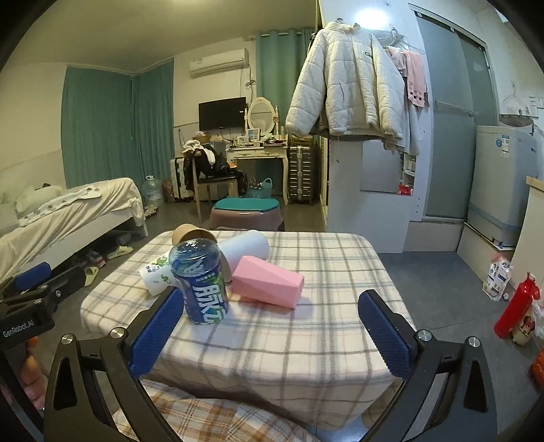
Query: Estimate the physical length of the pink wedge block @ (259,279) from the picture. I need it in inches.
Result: Around 3.9 in long.
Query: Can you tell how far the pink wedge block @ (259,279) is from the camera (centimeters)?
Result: I'd estimate 28.8 cm.
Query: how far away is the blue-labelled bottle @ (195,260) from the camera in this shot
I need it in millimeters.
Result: 242 mm from the camera.
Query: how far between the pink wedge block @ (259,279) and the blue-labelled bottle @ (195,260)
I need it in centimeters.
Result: They're about 9.4 cm apart.
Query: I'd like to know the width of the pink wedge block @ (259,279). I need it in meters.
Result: About 0.057 m, judging by the image.
